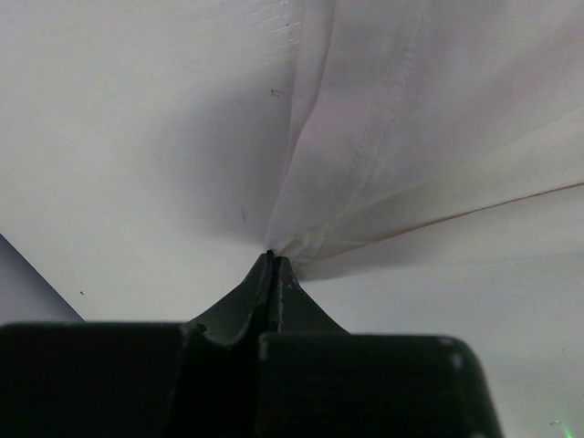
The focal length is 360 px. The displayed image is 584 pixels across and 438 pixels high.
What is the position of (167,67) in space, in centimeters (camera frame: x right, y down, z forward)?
(-4.0, -5.0, 11.6)

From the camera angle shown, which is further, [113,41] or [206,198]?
[206,198]

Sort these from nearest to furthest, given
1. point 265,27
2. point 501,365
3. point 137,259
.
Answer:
1. point 265,27
2. point 137,259
3. point 501,365

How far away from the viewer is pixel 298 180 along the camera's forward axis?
133 mm

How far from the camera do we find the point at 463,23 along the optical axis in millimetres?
98

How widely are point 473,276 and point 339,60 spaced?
0.110 meters

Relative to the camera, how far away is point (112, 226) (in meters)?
0.160

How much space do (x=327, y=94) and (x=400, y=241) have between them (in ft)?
0.223

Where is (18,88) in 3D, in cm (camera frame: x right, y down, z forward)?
(-9.6, -4.7, 12.5)

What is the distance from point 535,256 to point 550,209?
0.079ft

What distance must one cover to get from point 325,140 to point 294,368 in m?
0.100

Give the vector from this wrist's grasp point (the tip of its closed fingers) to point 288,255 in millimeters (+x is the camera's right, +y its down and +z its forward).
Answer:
(5, -3, 7)

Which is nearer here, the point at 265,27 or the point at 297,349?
the point at 297,349

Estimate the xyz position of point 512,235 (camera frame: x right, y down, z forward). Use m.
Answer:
(0.087, 0.006, 0.139)

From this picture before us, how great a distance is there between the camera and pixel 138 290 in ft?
0.605

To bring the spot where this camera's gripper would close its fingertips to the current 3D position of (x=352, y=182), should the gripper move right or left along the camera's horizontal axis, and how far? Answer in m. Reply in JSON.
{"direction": "right", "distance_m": 0.028}

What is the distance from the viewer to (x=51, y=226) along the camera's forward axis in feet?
0.537

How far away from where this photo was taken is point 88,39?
113 millimetres

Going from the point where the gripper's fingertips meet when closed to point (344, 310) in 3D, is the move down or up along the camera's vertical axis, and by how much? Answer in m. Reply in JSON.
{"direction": "down", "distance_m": 0.027}

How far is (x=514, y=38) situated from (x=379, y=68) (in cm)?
3.7

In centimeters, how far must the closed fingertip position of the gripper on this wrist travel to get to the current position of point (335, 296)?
4.0

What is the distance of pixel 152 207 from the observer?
0.496 feet

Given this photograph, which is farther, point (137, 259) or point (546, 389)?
point (546, 389)

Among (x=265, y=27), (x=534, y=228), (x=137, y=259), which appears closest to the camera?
(x=265, y=27)

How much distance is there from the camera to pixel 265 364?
0.032 m

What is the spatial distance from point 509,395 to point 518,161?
0.528ft

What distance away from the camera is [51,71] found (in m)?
0.121
